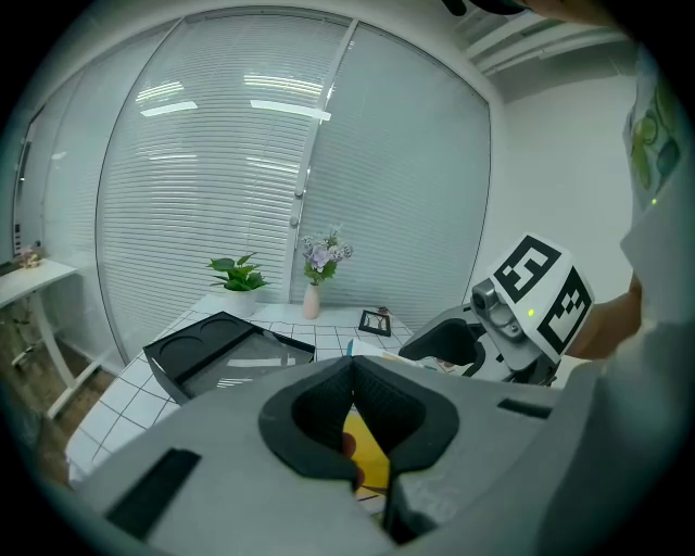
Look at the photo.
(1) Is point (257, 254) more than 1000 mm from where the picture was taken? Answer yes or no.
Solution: No
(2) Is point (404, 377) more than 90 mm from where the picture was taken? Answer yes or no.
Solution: No
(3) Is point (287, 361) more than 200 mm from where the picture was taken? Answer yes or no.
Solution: Yes
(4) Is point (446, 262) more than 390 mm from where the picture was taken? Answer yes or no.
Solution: Yes
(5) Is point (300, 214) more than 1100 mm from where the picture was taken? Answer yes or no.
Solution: No
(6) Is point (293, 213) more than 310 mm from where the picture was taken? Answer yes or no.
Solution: Yes
